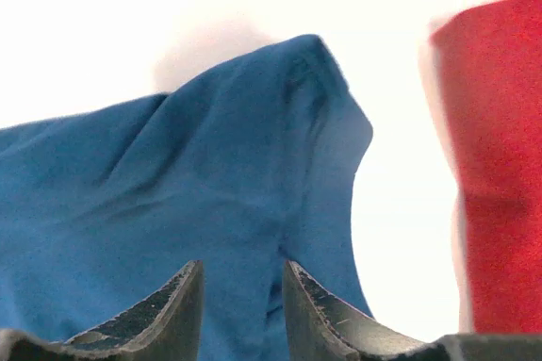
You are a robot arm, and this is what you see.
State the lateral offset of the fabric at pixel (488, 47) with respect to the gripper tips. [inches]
Right 3.8 in
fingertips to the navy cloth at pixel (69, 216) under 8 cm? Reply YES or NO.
NO
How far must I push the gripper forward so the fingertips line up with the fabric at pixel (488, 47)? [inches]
2.2 in
